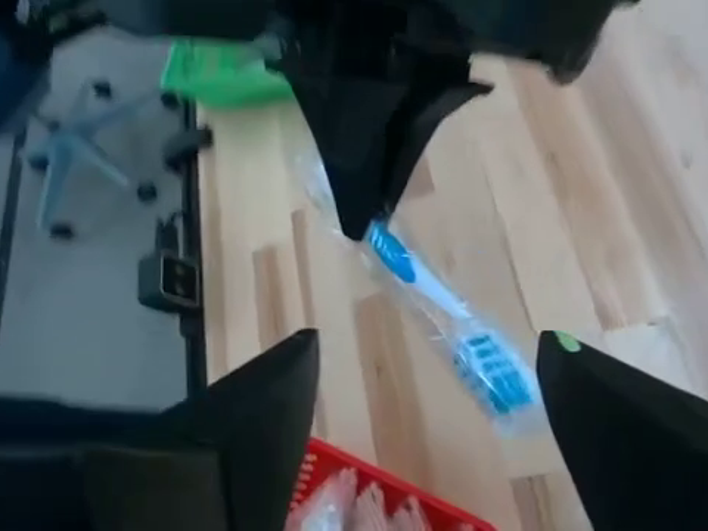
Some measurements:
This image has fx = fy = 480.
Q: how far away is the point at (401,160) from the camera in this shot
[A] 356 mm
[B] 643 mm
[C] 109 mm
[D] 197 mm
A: D
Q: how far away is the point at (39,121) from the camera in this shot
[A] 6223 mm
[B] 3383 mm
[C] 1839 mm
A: C
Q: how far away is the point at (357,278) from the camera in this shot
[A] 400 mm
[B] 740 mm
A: A
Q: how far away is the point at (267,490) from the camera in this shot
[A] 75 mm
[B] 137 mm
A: A
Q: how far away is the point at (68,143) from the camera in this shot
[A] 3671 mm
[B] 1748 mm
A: B
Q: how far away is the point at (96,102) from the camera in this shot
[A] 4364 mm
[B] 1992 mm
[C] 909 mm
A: B
